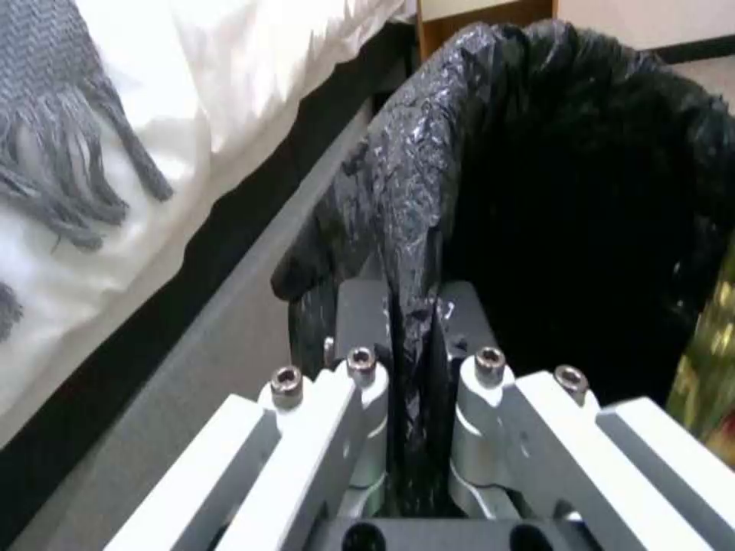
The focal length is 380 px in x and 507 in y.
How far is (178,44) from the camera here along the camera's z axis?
1.244 ft

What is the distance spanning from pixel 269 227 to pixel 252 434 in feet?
1.893

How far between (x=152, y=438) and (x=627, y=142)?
50.0cm

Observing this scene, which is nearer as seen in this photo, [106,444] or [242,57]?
[106,444]

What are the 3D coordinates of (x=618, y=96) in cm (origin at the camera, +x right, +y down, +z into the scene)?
(11.1, -5.9, 16.3)

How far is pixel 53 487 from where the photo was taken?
0.343m

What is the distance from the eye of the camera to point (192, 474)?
0.209 ft

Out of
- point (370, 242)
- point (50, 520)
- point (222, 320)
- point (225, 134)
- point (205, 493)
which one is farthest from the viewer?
point (222, 320)

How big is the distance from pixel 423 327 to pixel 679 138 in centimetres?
15.8

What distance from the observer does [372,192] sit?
132mm

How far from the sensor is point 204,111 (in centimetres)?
41.2

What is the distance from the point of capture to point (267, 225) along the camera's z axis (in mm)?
622

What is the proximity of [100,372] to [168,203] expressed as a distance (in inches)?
5.65

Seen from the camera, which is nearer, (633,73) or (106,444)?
(633,73)

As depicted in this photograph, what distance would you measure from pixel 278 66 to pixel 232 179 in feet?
0.444

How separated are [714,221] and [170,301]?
0.485 metres

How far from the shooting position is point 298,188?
27.95 inches

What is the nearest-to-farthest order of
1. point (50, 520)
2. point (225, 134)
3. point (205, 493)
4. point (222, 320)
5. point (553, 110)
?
1. point (205, 493)
2. point (553, 110)
3. point (50, 520)
4. point (225, 134)
5. point (222, 320)

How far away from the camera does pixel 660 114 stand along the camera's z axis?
0.551 ft

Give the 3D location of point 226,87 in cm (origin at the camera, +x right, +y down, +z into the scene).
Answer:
(-16.7, -16.8, 44.6)

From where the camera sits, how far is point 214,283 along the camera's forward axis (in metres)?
0.516

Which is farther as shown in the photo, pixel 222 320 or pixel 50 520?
pixel 222 320

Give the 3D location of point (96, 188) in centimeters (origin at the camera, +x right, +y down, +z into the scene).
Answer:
(-22.2, -5.3, 30.5)
